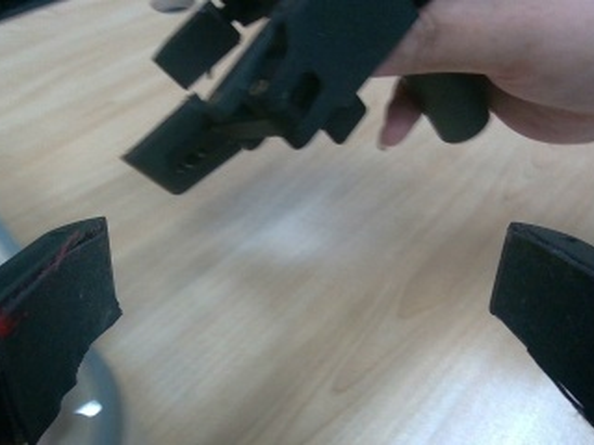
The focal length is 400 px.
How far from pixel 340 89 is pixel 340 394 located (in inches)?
6.17

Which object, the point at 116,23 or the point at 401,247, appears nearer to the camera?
the point at 401,247

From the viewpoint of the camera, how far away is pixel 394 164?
30.9 centimetres

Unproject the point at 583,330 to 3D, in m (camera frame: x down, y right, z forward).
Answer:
(0.019, 0.049, 0.073)

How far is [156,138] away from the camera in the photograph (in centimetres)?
13.0

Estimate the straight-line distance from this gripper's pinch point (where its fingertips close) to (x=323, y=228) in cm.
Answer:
15.7

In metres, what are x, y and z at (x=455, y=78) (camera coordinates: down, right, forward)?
(-0.057, 0.062, 0.164)

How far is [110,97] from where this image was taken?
0.334 meters

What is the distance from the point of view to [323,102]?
0.389 ft

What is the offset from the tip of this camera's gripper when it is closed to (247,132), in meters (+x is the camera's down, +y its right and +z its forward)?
(-0.035, -0.016, 0.008)

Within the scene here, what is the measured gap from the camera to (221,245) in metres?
0.256

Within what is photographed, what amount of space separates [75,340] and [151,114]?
28.9cm

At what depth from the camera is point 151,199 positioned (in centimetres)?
27.4

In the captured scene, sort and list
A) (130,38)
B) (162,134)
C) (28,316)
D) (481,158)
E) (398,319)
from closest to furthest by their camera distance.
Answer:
1. (28,316)
2. (162,134)
3. (398,319)
4. (481,158)
5. (130,38)

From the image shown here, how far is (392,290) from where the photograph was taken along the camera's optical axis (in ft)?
0.813

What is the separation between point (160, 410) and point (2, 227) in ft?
0.540

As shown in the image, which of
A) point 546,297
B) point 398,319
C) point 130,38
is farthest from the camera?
point 130,38

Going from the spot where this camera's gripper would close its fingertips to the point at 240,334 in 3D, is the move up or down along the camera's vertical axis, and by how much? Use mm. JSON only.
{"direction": "down", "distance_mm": 55}

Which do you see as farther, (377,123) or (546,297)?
(377,123)

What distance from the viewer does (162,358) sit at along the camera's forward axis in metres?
0.212

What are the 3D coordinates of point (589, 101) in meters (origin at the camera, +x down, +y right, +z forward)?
(-0.041, 0.098, 0.143)

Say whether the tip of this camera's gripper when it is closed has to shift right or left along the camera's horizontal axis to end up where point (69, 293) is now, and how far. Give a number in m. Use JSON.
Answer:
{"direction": "left", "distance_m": 0.041}

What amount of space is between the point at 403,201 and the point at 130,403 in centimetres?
21.2

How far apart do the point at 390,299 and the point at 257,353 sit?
8.5cm

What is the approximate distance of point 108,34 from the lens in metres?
0.391

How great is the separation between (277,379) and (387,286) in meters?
0.086

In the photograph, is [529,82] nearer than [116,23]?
Yes
